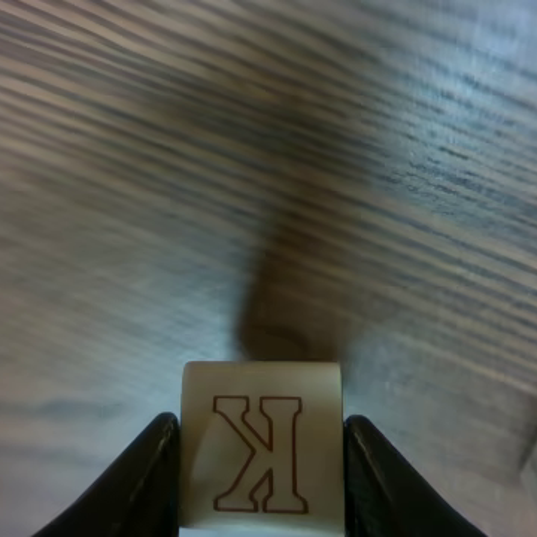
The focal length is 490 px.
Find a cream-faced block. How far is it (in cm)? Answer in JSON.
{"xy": [263, 472], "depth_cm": 8.5}
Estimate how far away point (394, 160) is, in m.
0.109
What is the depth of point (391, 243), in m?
0.114
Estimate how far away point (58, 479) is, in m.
0.150
